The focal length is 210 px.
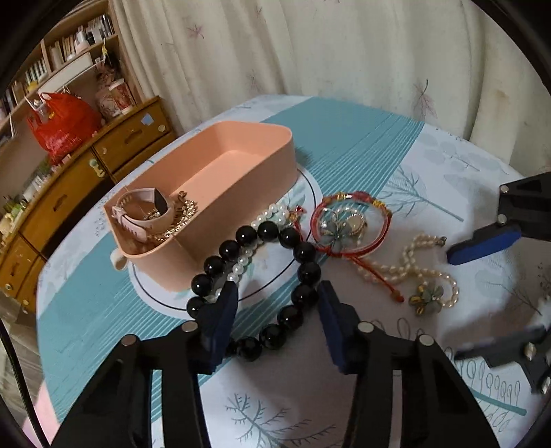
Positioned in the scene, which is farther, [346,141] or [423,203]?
[346,141]

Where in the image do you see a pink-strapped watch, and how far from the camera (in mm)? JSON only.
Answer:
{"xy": [141, 210], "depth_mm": 206}

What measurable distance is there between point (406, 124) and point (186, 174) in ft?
1.091

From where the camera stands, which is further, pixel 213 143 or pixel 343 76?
pixel 343 76

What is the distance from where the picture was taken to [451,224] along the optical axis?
13.7 centimetres

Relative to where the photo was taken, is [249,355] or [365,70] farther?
[365,70]

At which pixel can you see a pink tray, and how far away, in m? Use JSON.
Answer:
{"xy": [241, 193], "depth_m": 0.149}

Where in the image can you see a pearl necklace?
(413, 269)

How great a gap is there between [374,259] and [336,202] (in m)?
0.058

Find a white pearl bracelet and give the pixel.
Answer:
(272, 214)

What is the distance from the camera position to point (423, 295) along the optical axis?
0.102 m

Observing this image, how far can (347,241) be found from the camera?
0.146 metres

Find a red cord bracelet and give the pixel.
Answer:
(348, 224)

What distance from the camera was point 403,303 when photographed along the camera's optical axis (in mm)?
112

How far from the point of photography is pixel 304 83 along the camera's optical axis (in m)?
0.369

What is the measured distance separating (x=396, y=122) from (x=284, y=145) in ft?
0.765

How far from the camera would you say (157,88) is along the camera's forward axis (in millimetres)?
649

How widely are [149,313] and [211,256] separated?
2.96 inches

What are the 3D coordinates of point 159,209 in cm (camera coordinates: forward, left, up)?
(19.5, 11.8, 2.5)

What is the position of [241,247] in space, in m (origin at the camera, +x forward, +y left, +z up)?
(0.150, 0.023, -0.010)

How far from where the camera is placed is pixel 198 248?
0.452ft

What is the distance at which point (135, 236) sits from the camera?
152 mm

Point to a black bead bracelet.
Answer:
[305, 252]
